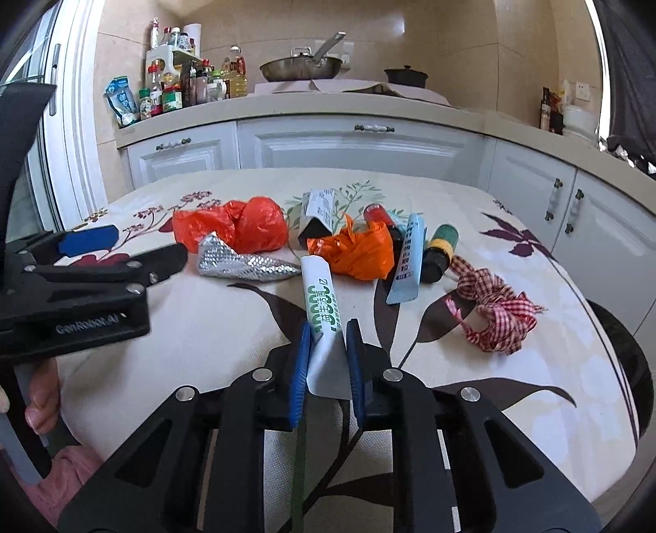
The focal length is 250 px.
the orange bag near (357,250) z distance from camera - 167 mm
point (540,209) z distance from camera - 501 mm
the light blue tube near (408,258) z distance from camera - 172 mm
point (255,149) z distance from camera - 650 mm
